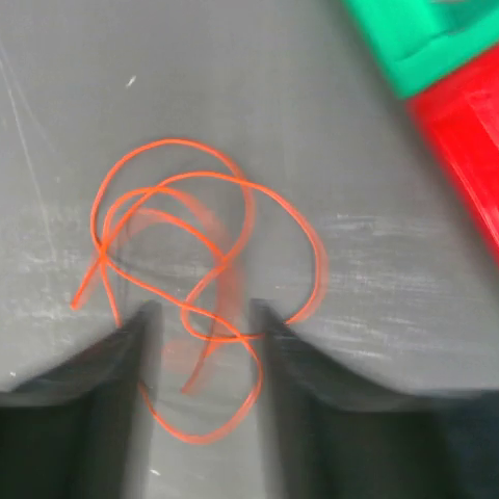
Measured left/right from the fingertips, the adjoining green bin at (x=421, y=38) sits 0.091 meters to the right.
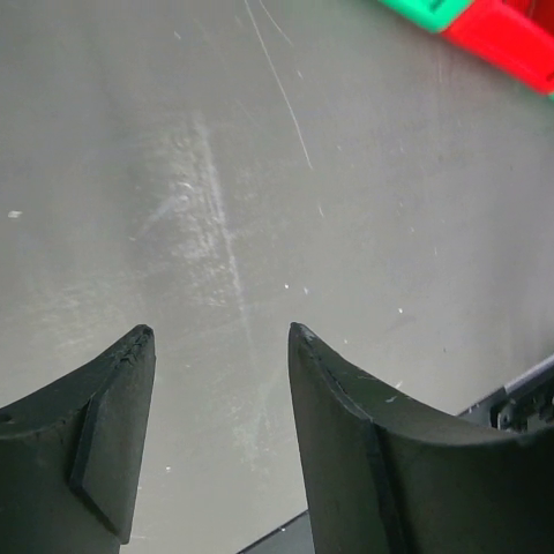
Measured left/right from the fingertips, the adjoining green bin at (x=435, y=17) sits 0.122 meters to the right.
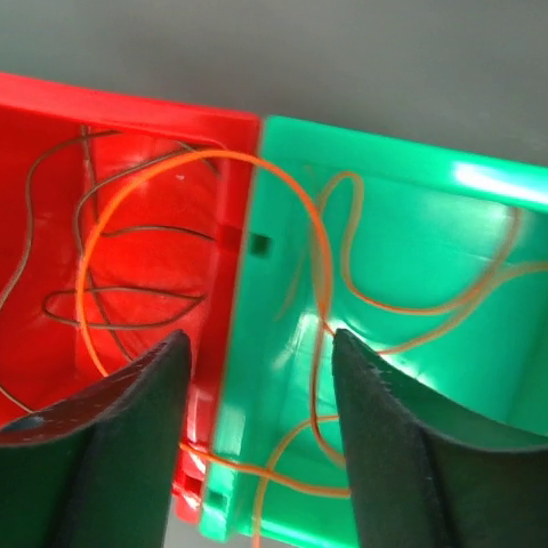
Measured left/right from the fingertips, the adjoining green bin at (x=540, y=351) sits 0.114 meters to the right.
